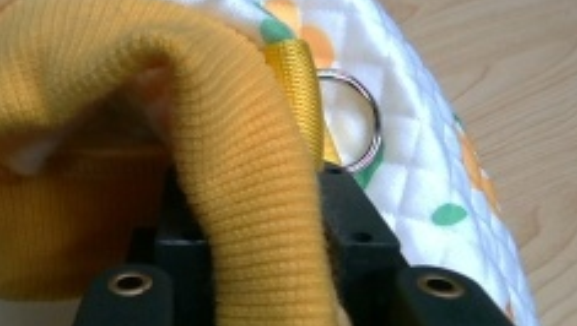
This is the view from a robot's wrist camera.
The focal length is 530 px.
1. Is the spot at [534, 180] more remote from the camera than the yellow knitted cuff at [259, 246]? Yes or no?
Yes.
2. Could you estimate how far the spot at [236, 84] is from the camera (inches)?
2.9 in.
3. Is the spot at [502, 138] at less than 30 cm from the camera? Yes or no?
No.
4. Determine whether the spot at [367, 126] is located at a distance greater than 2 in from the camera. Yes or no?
Yes.
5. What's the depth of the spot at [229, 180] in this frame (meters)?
0.072 m.
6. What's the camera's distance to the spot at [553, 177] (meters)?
0.354 m.
